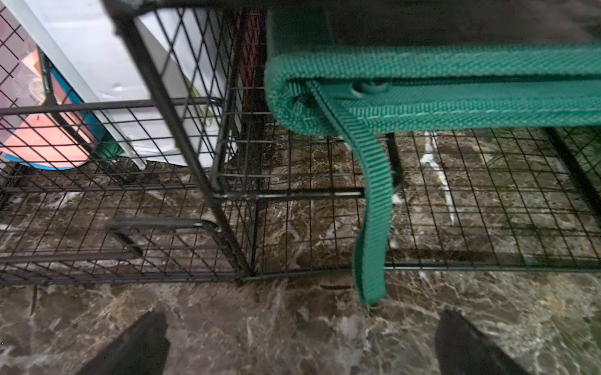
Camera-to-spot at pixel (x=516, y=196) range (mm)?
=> 190
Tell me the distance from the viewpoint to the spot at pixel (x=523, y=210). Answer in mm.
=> 185
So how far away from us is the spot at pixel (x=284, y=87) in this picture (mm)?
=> 88
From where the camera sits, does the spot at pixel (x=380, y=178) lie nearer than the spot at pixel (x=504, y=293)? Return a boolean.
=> true
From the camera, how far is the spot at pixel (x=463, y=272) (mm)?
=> 168
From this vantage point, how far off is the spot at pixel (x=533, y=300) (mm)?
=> 160
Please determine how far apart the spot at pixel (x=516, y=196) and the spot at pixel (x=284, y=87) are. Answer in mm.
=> 182
